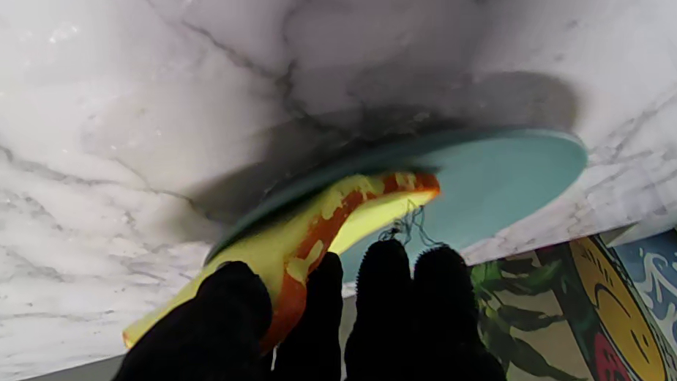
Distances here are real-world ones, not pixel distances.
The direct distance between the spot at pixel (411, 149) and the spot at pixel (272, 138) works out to 4.7 centimetres.
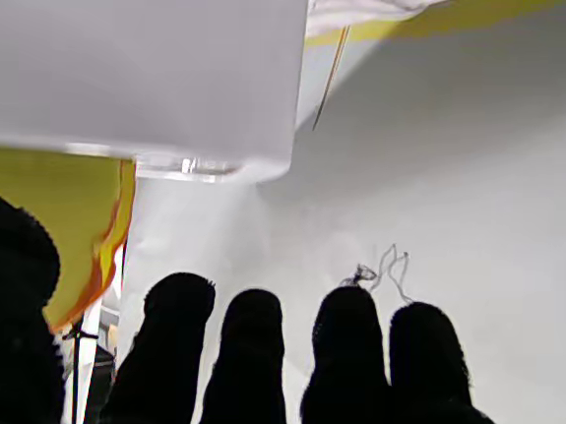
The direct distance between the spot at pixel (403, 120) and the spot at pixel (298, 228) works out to 21.3 centimetres.
